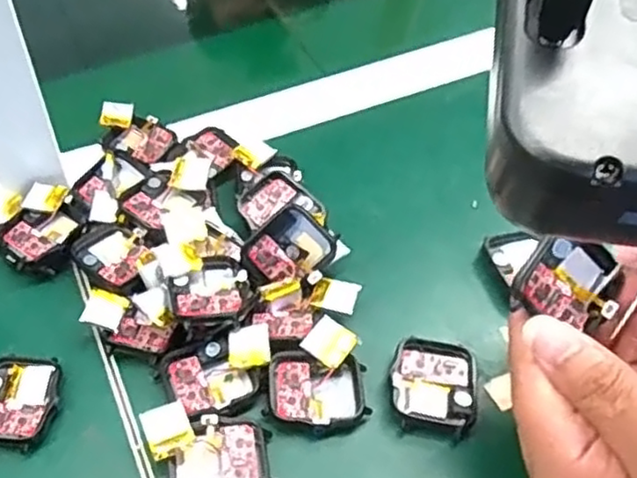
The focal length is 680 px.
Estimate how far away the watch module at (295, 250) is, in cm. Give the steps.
Edges: (252, 283), (319, 223)
Physical span ≈ 4.6 cm
Span in pixels = √((319 − 252)² + (283 − 223)²) = 90 px
Distance = focal length × physical span / span in pixels = 680 × 4.6 / 90 = 34.8 cm
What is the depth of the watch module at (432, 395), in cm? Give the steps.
Edges: (457, 344), (457, 441)
Physical span ≈ 4.5 cm
Span in pixels = 441 − 344 = 97 px
Distance = focal length × physical span / span in pixels = 680 × 4.5 / 97 = 31.5 cm
